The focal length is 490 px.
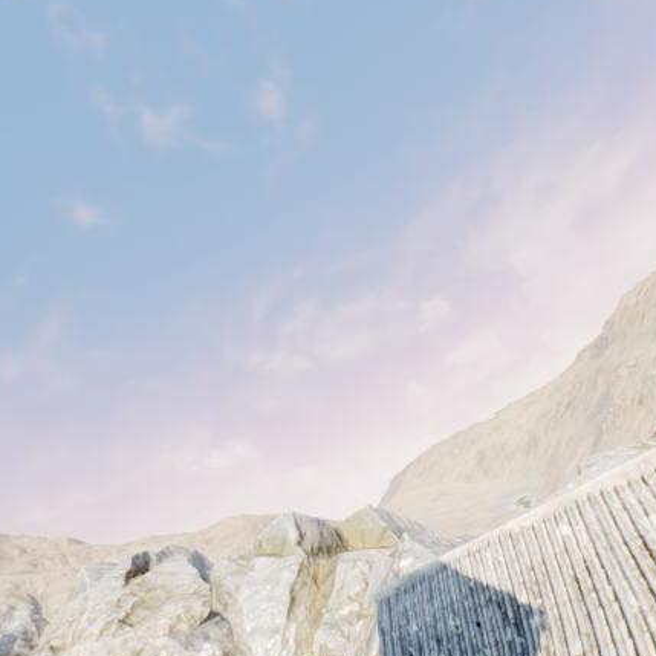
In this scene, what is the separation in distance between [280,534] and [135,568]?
1357cm

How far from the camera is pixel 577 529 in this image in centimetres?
624

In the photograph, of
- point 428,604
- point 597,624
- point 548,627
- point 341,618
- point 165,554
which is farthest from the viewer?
point 165,554

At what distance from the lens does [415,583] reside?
7.83 meters

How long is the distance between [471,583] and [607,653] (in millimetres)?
2150

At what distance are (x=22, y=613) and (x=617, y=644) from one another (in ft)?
128

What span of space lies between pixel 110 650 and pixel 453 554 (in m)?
29.8

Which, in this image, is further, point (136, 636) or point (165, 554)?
point (165, 554)

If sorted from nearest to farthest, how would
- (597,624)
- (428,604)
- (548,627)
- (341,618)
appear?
(597,624), (548,627), (428,604), (341,618)

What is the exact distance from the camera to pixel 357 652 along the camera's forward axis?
22597 mm

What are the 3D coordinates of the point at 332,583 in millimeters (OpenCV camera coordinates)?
(334, 15359, 27840)

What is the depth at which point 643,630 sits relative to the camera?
5.03 m

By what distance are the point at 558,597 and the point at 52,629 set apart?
1414 inches

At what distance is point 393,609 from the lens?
307 inches

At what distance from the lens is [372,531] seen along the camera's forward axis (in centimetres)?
3385

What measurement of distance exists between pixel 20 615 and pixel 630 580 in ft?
128

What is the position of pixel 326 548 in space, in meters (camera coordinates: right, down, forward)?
(-0.03, 15.02, 31.76)

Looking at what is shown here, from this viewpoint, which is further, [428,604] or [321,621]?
[321,621]

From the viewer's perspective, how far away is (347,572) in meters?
27.7

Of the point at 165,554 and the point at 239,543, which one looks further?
the point at 239,543

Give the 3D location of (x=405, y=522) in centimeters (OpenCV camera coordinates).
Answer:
(685, 1704, 4063)

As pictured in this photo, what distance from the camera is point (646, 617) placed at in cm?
505

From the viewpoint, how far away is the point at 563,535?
20.8 feet
